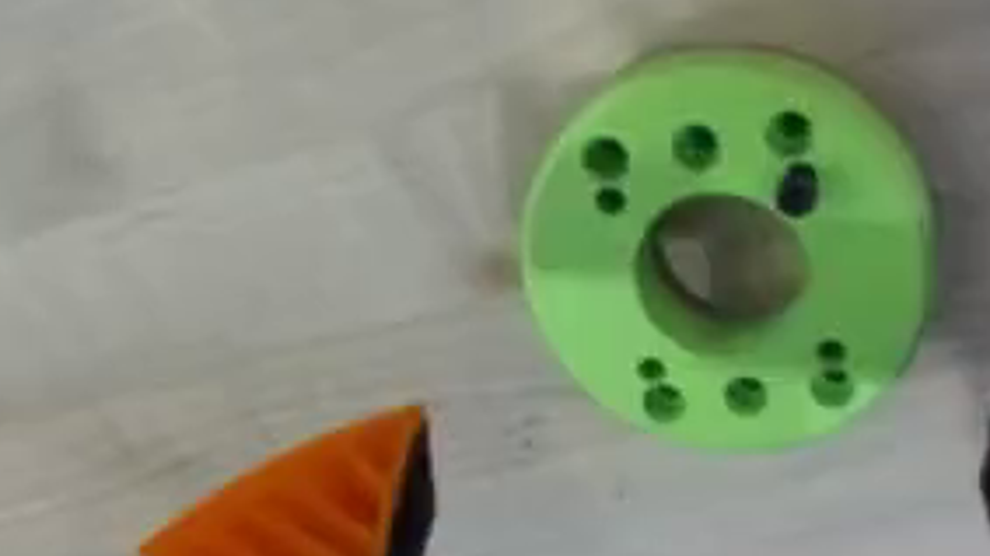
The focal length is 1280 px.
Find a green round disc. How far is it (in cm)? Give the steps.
Position in the image: (729, 229)
Edge pixels: (522, 250), (932, 250)
Apparent size = 932 - 522 = 410 px
True size ≈ 8.6 cm
Depth = focal length * true size / apparent size = 1280 * 8.6 / 410 = 26.8 cm
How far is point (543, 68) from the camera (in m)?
0.28
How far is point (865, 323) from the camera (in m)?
0.27
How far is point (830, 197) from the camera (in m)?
0.26
